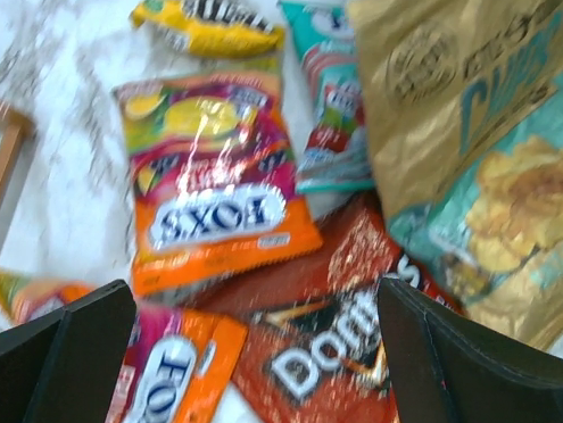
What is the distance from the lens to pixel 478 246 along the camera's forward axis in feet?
1.008

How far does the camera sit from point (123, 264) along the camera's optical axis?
1.082ft

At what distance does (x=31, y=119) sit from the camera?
338mm

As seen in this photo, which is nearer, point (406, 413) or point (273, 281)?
point (406, 413)

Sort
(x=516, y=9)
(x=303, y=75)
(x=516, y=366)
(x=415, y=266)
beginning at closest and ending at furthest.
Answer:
(x=516, y=366), (x=516, y=9), (x=415, y=266), (x=303, y=75)

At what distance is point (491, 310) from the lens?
0.954ft

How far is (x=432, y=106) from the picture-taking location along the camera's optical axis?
258mm

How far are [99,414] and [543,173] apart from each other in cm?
32.3

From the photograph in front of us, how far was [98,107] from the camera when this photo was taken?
1.189 ft

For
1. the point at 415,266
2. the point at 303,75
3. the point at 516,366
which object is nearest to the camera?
the point at 516,366

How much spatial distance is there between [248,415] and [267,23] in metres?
0.296

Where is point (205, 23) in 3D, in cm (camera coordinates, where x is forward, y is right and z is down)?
(35.0, -5.9, -14.5)

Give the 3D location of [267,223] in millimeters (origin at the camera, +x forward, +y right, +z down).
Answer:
(317, -10, 9)

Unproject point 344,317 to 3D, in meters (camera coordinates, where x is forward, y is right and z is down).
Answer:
(0.293, 0.041, 0.071)

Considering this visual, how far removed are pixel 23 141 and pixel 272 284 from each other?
0.227 metres

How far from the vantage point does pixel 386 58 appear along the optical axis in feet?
0.743

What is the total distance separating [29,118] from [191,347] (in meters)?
0.210

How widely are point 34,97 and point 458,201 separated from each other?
34.0cm

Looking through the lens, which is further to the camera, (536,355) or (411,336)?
(411,336)

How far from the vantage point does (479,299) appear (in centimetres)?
29.3

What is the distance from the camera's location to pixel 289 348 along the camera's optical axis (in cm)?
29.4

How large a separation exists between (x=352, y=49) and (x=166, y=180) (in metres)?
0.166
